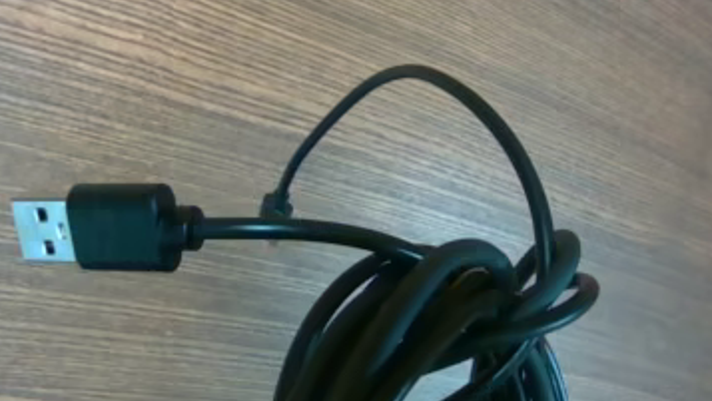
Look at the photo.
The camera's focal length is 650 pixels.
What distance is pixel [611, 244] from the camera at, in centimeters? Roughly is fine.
Roughly 37cm
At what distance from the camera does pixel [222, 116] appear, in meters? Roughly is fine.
Roughly 0.25m
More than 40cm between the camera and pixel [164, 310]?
No
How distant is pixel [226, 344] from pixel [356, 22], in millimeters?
Roughly 147mm
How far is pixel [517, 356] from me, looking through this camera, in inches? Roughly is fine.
Roughly 5in
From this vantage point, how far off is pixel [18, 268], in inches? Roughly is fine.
Roughly 9in
